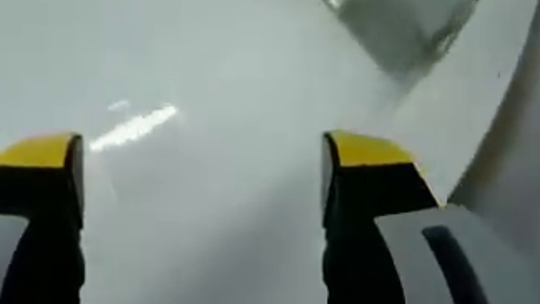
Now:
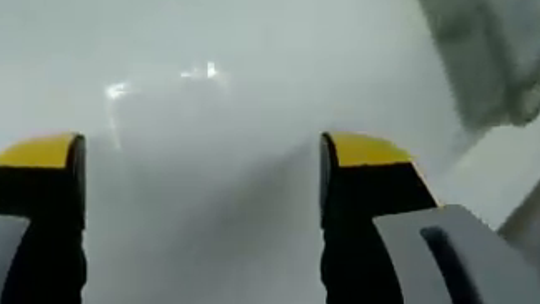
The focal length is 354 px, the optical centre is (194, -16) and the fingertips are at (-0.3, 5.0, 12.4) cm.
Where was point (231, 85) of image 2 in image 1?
[186, 117]
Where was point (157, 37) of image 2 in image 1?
[111, 89]
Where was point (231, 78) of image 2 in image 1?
[184, 111]
